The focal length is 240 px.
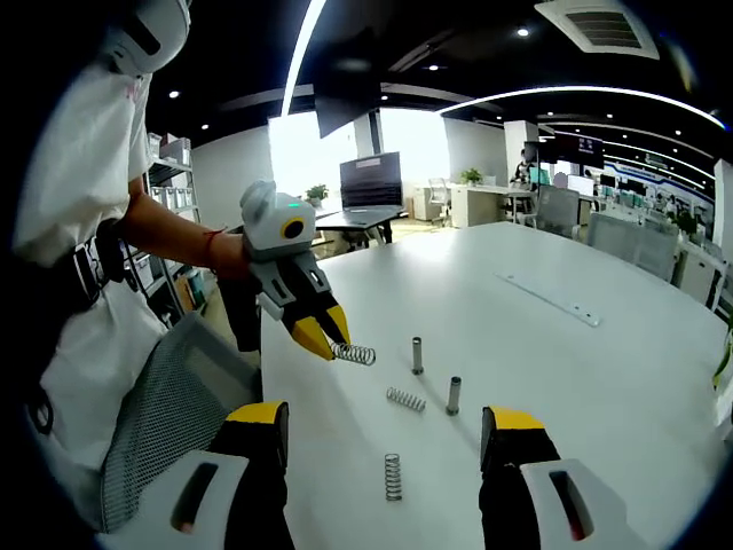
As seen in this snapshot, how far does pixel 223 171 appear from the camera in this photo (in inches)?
122.64

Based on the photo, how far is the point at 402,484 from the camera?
0.185 metres

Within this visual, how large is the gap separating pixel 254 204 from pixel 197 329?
0.218 metres

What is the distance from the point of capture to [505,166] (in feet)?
16.505

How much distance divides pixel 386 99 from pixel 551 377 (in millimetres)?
5100

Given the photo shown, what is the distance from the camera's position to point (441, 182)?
429.5 cm

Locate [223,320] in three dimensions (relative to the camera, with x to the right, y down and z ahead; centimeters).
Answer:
(-150.5, 27.2, 199.3)

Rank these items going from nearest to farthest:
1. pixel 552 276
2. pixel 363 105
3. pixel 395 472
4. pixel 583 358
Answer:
pixel 395 472 → pixel 583 358 → pixel 552 276 → pixel 363 105

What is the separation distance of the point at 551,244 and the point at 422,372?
0.804 meters

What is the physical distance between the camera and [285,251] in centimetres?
24.7

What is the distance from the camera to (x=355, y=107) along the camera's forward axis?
2.367ft

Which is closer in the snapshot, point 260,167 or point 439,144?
point 260,167

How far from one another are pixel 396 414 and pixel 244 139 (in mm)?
4558

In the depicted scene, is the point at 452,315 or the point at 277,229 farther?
the point at 452,315

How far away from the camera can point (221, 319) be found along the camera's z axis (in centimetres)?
203.2

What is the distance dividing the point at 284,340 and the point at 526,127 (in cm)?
618.6

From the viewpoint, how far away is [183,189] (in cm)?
189.6

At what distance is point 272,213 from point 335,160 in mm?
4395

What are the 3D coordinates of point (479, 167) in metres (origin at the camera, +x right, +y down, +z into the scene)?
(2.349, -2.925, 4.827)

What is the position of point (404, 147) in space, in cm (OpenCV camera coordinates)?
(50.7, -289.3, 420.8)

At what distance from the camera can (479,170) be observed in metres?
4.838

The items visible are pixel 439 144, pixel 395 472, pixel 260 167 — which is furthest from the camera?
pixel 439 144

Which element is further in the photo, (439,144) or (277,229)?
(439,144)
